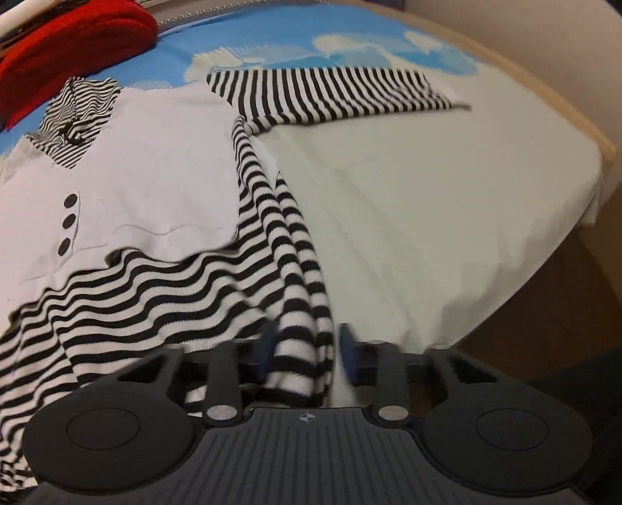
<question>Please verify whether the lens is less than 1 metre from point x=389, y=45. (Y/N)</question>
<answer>Y</answer>
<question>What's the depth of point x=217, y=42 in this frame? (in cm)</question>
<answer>56.5 centimetres</answer>
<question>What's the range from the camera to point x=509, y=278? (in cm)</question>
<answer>21.6 centimetres</answer>
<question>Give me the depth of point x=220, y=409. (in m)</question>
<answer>0.058 metres</answer>
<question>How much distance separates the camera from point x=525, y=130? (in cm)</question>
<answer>37.1 centimetres</answer>
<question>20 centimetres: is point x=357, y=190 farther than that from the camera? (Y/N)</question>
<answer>Y</answer>
